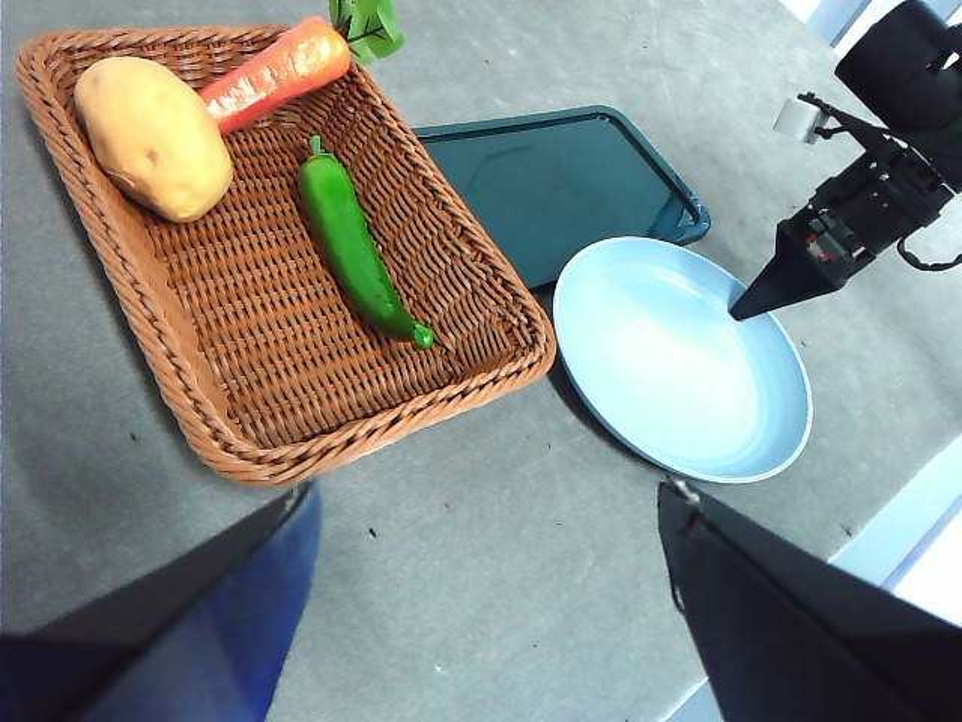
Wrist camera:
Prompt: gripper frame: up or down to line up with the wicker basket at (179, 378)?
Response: down

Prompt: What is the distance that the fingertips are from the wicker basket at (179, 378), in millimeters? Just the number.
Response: 203

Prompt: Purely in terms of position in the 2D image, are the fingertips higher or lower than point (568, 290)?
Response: lower

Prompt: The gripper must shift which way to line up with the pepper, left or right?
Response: left

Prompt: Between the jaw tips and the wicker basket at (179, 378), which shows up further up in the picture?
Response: the wicker basket at (179, 378)

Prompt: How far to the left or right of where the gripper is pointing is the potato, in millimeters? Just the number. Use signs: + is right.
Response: -173

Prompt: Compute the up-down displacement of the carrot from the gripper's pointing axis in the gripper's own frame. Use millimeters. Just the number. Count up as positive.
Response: +90

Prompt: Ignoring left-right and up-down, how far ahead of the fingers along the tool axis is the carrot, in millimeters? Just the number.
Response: 330

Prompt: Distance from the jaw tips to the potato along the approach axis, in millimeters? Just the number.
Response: 250

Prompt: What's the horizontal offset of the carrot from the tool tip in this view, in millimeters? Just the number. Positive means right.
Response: -129

